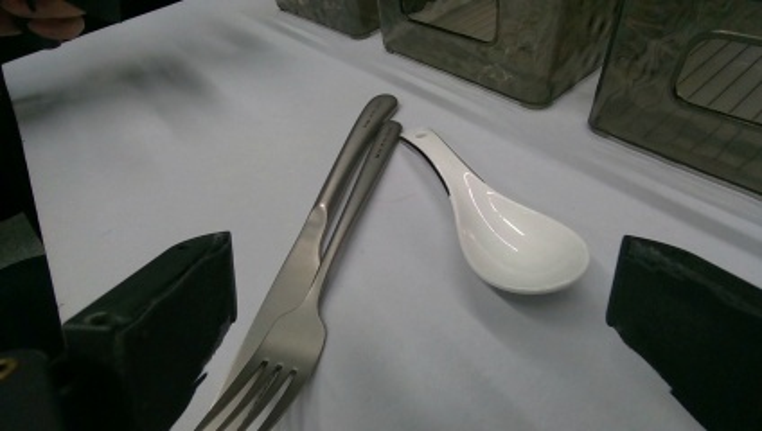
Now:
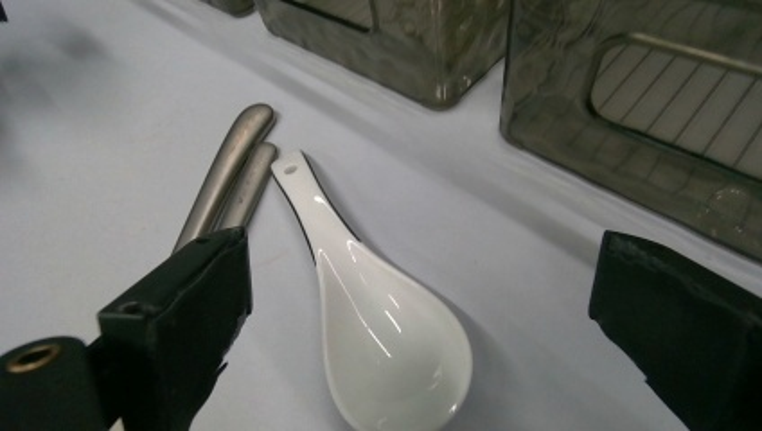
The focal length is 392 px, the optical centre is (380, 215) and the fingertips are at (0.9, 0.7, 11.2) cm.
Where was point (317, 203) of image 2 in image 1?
[448, 157]
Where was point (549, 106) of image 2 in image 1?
[639, 98]
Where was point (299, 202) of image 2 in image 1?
[432, 155]
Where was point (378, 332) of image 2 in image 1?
[506, 236]
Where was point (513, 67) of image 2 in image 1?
[610, 67]
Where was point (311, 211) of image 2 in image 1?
[444, 161]
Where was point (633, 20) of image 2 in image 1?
[717, 21]
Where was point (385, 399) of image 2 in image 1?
[516, 273]
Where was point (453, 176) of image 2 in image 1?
[551, 152]
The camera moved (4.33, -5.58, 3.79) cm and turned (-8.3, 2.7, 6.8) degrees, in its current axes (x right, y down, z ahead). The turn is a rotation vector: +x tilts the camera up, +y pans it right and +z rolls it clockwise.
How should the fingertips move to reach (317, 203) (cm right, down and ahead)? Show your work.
In image 1: (448, 157)
Lens distortion: small
With the camera's turn undone = (448, 157) rotated by (8.3, -2.7, -6.8) degrees = (420, 91)
Shift in y = 91 - 203 = -112 px
Pixels from centre = 91 - 215 = -124 px
Depth = (focal length × move down - pixels from centre × move ahead) / shift = (392 × (-5.58) - (-124) × 3.79) / (-112) = (-2187.36 - (-469.96)) / (-112) = -1717.4 / (-112) = 15.3 cm
Right of the camera = (x - centre x) × depth / focal length = (317 - 380) × 15.3 / 392 = -2.5 cm
Down from the camera = (y - centre y) × depth / focal length = (203 - 215) × 15.3 / 392 = -0.5 cm
Offset = (right, down, depth) - fingertips = (-2.5, -0.5, 15.3) - (0.9, 0.7, 11.2) = (-3.4, -1.2, 4.1) cm
Would the fingertips close on that exact spot? no
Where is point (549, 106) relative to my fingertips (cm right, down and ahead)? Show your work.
In image 1: (639, 98)
Lens distortion: small
With the camera's turn undone = (639, 98) rotated by (8.3, -2.7, -6.8) degrees = (609, 7)
Shift in y = 7 - 106 = -99 px
Pixels from centre = 7 - 215 = -208 px
Depth = (focal length × move down - pixels from centre × move ahead) / shift = (392 × (-5.58) - (-208) × 3.79) / (-99) = (-2187.36 - (-788.32)) / (-99) = -1399.04 / (-99) = 14.1 cm
Right of the camera = (x - centre x) × depth / focal length = (549 - 380) × 14.1 / 392 = 6.1 cm
Down from the camera = (y - centre y) × depth / focal length = (106 - 215) × 14.1 / 392 = -3.9 cm
Offset = (right, down, depth) - fingertips = (6.1, -3.9, 14.1) - (0.9, 0.7, 11.2) = (5.2, -4.6, 2.9) cm
Would the fingertips close on that exact spot? no
